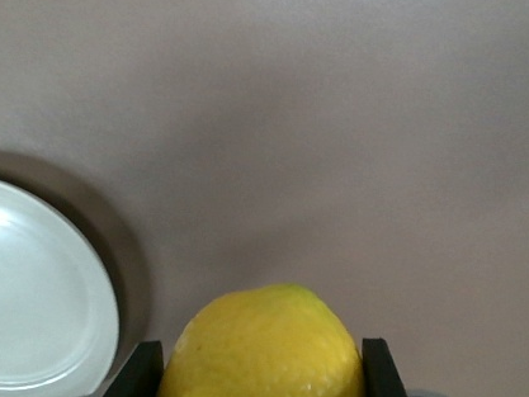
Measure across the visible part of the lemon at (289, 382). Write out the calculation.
Actual size ≈ 5.7 cm
Opposite edges: (161, 382), (362, 382)
Size in pixels = 362 - 161 = 201 px
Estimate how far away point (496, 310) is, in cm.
34.9
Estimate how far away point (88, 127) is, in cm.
31.2
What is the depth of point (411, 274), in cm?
34.1
